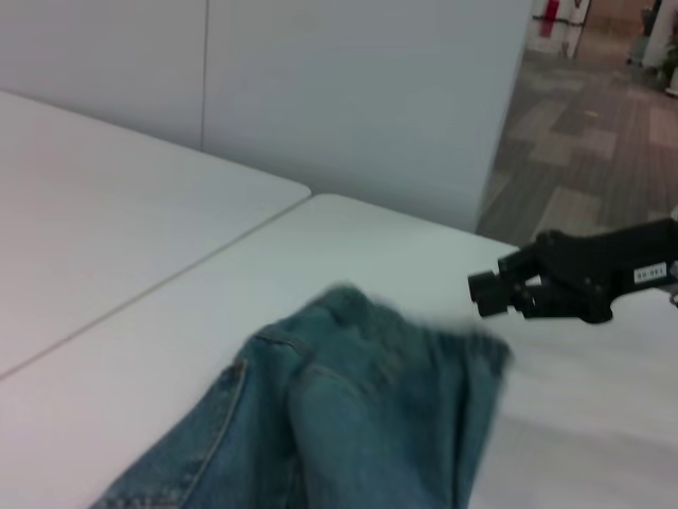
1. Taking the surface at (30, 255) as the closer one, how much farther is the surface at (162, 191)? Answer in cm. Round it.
17
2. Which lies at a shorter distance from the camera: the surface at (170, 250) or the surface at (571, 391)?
surface at (571, 391)
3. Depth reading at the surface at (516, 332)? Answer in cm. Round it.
57
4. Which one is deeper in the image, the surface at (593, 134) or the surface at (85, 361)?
surface at (593, 134)
